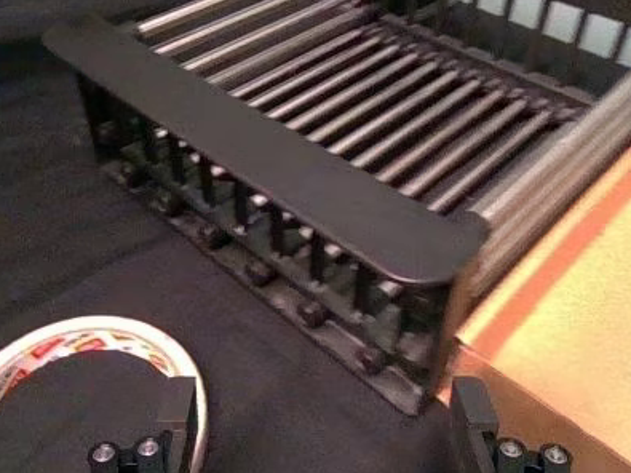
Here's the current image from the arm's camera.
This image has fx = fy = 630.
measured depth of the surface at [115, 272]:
29.1 cm
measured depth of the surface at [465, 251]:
17.9 cm
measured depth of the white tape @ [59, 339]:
25.0 cm
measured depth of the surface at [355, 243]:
18.2 cm
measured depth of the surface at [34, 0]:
50.9 cm
